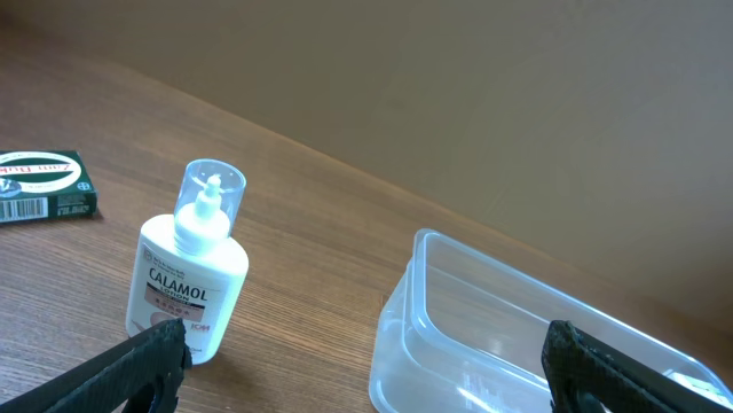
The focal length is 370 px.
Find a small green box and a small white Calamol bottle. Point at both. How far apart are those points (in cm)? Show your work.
Small green box: pixel (47, 188), depth: about 27.7 cm
Small white Calamol bottle: pixel (191, 263), depth: about 19.4 cm
Difference in the image plane: about 15.5 cm
Depth difference = 27.7 - 19.4 = 8.3 cm
Distance = sqrt(difference in the image plane^2 + depth difference^2) = sqrt(15.5^2 + 8.3^2) = 17.6 cm
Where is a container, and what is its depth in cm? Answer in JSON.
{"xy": [470, 311], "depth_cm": 36.6}
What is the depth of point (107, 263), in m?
0.277
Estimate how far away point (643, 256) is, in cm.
69.9
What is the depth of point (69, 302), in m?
0.242
